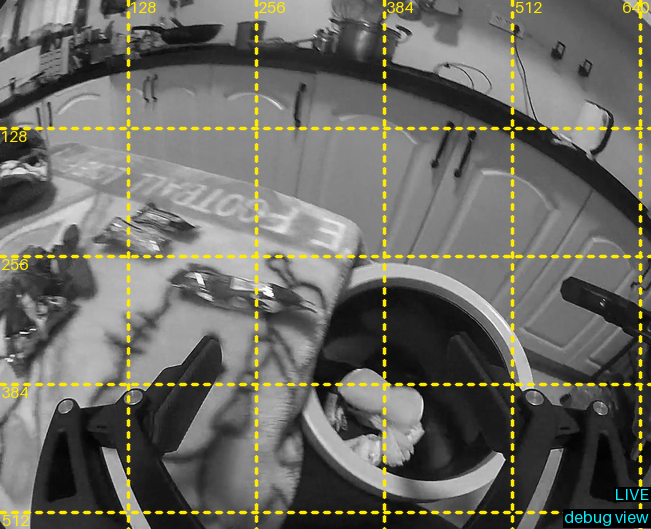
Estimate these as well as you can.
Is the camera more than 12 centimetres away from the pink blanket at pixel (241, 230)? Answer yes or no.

yes

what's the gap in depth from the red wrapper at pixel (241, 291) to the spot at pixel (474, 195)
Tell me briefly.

Roughly 43.2 centimetres.

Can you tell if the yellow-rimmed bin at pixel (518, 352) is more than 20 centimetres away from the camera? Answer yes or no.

yes

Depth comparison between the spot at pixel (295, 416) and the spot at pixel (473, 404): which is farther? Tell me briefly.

Farther: the spot at pixel (295, 416)

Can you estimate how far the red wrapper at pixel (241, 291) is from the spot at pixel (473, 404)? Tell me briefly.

approx 15.7 centimetres

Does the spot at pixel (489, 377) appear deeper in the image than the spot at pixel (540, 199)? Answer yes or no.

no

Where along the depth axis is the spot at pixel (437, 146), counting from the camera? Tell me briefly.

59.3 centimetres.

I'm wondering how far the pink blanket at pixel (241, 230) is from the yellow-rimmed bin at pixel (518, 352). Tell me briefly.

Roughly 34.1 centimetres.

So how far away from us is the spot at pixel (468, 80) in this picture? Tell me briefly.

76.4 centimetres, roughly.

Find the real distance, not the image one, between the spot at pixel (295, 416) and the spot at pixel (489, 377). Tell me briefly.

About 13.2 centimetres, straight-line.

